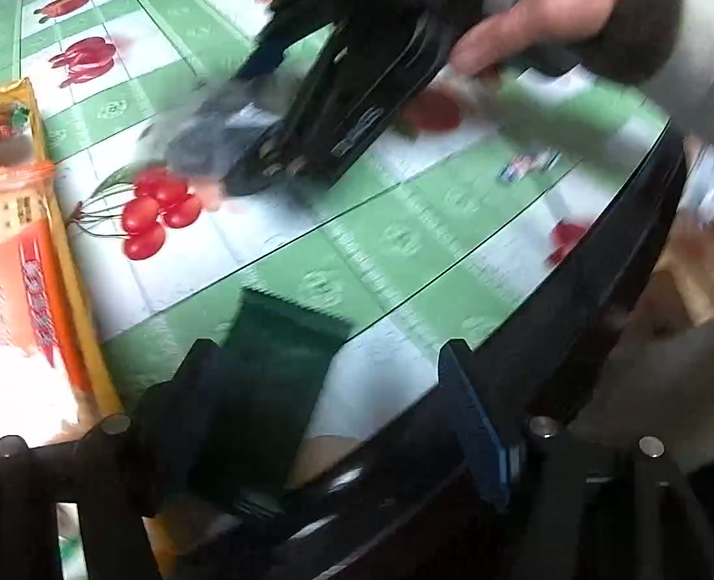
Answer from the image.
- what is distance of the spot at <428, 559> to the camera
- Its depth is about 144 mm.
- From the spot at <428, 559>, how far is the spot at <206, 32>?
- That's roughly 401 mm.
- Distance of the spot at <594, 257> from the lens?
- Somewhere near 236 mm.
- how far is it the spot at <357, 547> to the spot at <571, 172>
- Roughly 287 mm in a straight line.
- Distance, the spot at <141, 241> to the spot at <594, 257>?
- They're about 277 mm apart.
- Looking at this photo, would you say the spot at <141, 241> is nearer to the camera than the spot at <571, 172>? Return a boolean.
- true
